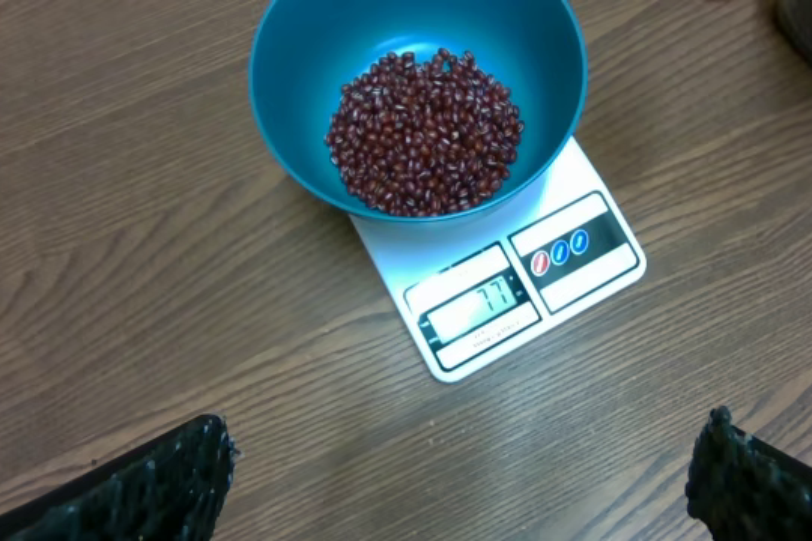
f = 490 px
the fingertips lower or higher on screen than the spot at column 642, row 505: higher
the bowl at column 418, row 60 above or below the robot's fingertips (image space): above
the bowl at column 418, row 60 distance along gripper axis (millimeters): 270
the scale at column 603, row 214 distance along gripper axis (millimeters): 225
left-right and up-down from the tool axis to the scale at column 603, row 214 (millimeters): right by 85; down by 32
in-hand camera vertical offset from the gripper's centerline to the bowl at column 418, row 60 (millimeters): up by 56
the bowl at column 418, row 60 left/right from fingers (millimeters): left by 33
